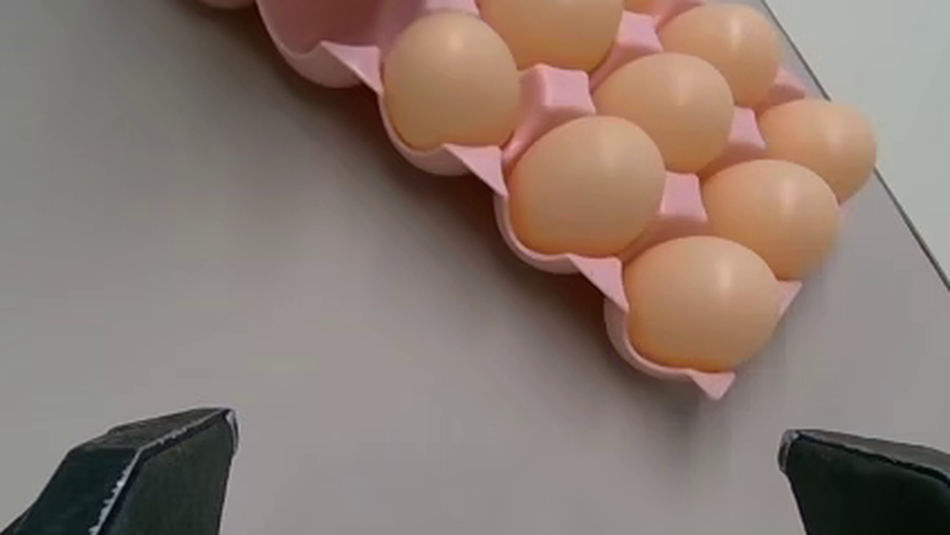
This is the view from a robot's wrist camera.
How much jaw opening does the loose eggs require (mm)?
43 mm.
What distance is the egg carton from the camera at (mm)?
245 mm.
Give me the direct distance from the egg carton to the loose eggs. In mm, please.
78 mm.
